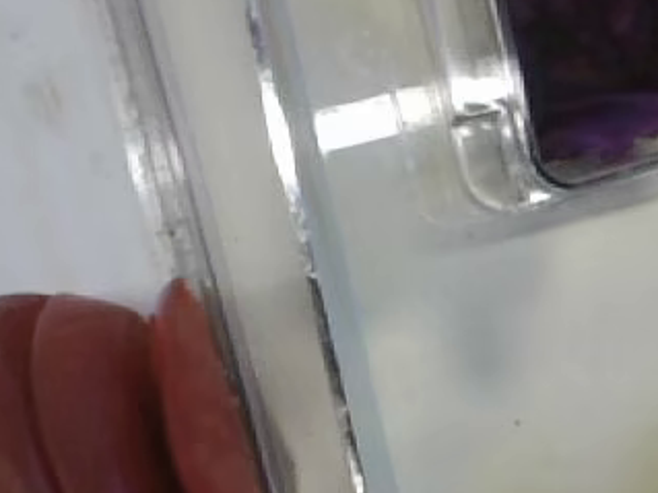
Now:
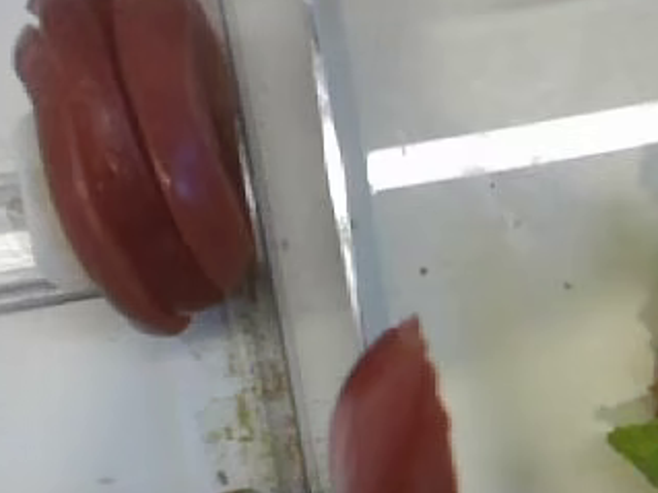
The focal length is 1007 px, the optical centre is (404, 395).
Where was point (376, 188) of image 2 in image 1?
[392, 442]
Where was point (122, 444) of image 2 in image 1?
out of view
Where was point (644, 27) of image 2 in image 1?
out of view
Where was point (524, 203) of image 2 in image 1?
[553, 439]
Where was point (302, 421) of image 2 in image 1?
out of view
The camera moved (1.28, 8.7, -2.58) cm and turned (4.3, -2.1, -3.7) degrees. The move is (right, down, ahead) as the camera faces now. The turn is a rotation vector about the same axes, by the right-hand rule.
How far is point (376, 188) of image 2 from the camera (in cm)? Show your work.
In image 1: (392, 442)
Lens distortion: small
Corrected for the turn = (392, 442) rotated by (-4.3, 2.1, 3.7) degrees = (423, 518)
Shift in y = 518 - 188 = 330 px
Pixels from centre = 518 - 395 = 123 px
Depth = (focal length · move down - pixels from centre · move ahead) / shift = (1007 · 8.7 - 123 · (-2.58)) / 330 = (8760.9 - (-317.34)) / 330 = 9078.24 / 330 = 27.5 cm
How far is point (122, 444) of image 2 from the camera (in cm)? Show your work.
In image 1: out of view, so can't triangulate
Estimated depth ≈ 27.9 cm
